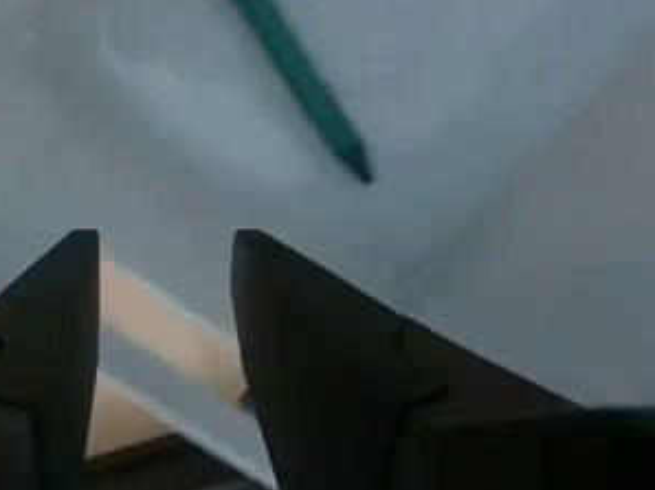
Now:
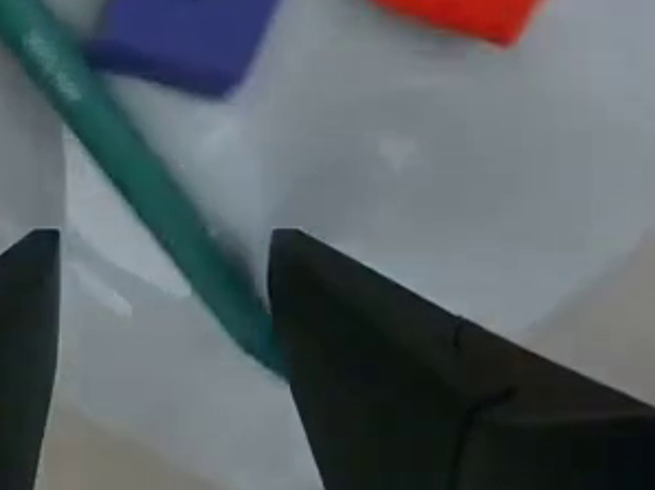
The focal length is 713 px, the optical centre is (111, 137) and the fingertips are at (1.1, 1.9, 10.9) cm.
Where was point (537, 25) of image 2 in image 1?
out of view
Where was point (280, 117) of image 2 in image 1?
out of view
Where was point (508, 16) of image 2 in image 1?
out of view
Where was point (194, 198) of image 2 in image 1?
[307, 49]
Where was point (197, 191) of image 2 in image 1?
[309, 44]
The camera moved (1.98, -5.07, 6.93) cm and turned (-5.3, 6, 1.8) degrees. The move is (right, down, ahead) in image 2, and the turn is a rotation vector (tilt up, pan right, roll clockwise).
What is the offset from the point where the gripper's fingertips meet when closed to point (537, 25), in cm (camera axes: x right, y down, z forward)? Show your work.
Match in image 1: out of view, so can't triangulate
Depth ≈ 10.0 cm
Right of the camera = (x − centre x) × depth ÷ focal length = (537 − 111) × 10.0 ÷ 713 = 6.0 cm
Down from the camera = (y − centre y) × depth ÷ focal length = (25 − 137) × 10.0 ÷ 713 = -1.6 cm
From the fingertips = (right, down, depth) − fingertips = (6.0, -1.6, 10.0) − (1.1, 1.9, 10.9) = (4.9, -3.5, -0.9) cm
Between the fingers? no
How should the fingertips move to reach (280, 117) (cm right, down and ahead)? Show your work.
Match in image 1: out of view, so can't triangulate
Depth ≈ 10.7 cm
Right of the camera = (x − centre x) × depth ÷ focal length = (280 − 111) × 10.7 ÷ 713 = 2.5 cm
Down from the camera = (y − centre y) × depth ÷ focal length = (117 − 137) × 10.7 ÷ 713 = -0.3 cm
From the fingertips = (right, down, depth) − fingertips = (2.5, -0.3, 10.7) − (1.1, 1.9, 10.9) = (1.4, -2.2, -0.2) cm
Between the fingers? no
